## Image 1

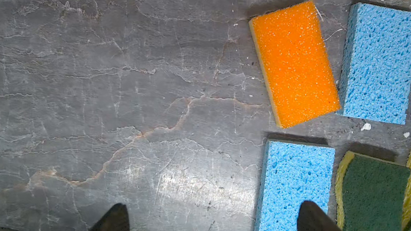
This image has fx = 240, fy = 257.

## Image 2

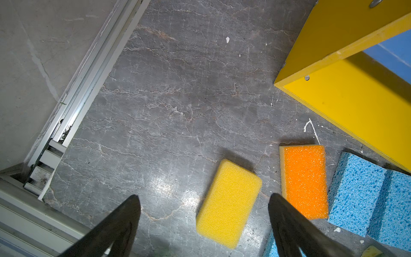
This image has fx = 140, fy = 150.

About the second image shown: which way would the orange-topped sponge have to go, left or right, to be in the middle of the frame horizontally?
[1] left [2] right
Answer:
1
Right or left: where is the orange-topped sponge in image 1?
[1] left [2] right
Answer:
2
